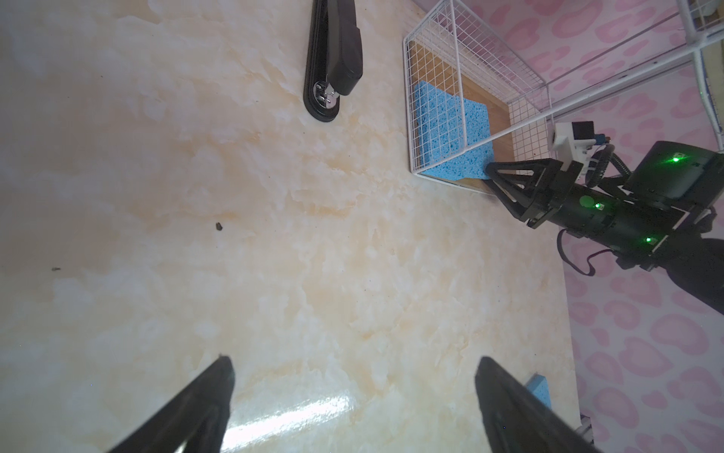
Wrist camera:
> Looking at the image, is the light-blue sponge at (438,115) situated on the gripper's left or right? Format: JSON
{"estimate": "right"}
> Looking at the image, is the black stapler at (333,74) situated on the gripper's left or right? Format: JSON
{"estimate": "left"}
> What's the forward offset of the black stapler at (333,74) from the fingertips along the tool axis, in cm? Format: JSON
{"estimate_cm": 21.2}
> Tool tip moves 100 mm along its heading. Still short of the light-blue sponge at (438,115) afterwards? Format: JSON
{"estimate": true}
